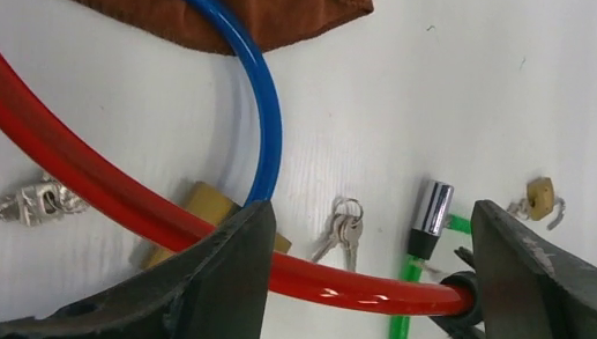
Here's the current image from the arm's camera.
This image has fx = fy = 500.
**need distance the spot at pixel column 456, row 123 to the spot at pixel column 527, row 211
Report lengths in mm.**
137

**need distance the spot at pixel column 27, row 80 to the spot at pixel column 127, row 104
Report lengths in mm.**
41

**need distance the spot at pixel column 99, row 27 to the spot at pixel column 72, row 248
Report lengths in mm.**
102

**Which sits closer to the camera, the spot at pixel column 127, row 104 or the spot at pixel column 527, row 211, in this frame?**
spot at pixel column 127, row 104

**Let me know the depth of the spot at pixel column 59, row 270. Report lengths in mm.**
243

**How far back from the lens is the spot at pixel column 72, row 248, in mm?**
245

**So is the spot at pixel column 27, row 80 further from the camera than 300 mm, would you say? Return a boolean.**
False

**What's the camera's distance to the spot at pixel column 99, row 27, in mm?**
245

